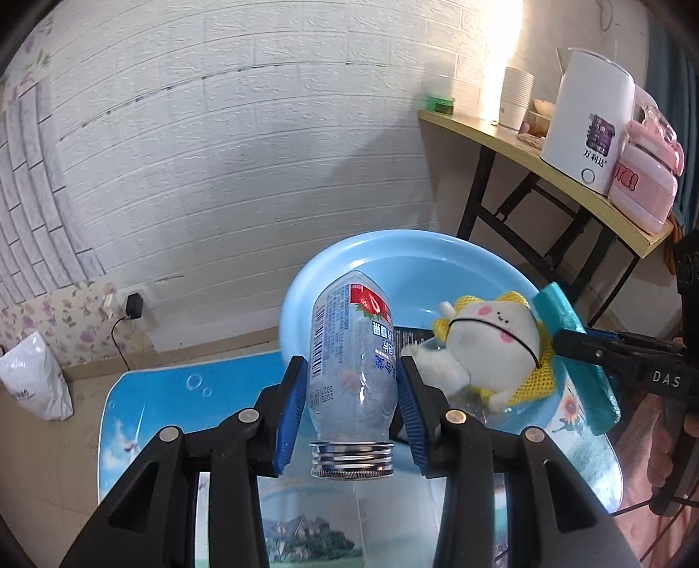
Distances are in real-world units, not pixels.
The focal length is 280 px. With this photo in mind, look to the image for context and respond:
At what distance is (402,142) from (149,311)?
0.867 metres

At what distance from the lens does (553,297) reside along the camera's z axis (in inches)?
6.38

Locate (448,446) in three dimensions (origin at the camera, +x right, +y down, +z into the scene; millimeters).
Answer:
(29, 47, 67)

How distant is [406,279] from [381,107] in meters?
0.467

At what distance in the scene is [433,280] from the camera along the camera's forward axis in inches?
12.50

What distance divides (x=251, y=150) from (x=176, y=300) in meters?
0.479

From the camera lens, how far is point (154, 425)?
20.7cm

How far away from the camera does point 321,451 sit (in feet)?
0.297

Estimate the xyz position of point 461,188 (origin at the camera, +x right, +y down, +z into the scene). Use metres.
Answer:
(0.354, -0.305, 0.785)

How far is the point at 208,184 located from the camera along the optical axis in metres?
0.531

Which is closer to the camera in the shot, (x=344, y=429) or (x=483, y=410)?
(x=344, y=429)

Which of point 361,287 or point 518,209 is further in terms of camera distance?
point 518,209

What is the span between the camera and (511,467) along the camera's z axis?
57 millimetres

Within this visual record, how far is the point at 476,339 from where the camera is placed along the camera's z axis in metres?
0.175

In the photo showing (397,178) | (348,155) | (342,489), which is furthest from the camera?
(397,178)

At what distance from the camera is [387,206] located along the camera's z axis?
74.7cm

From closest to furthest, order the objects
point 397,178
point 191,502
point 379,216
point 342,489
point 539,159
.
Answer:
point 191,502
point 342,489
point 539,159
point 397,178
point 379,216

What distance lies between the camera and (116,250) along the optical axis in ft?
1.690

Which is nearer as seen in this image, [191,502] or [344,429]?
[191,502]

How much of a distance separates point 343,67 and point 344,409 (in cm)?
62.5

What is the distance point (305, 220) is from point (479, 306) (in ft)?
1.869

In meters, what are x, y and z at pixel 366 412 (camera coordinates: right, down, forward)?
(0.006, 0.047, 0.093)

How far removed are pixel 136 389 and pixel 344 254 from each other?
0.295 metres
